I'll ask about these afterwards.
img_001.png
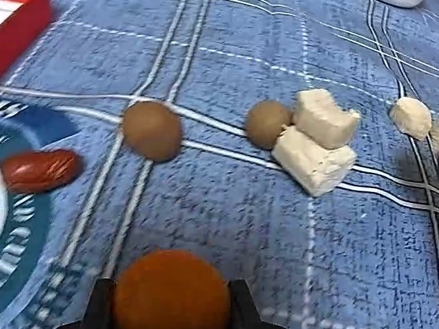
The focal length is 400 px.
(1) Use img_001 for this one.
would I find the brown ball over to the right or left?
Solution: Left
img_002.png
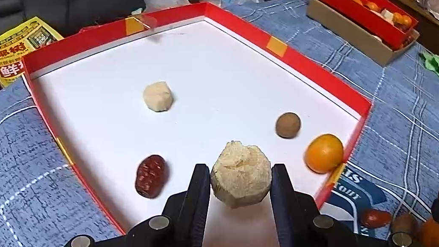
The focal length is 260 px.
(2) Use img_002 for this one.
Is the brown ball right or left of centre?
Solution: Right
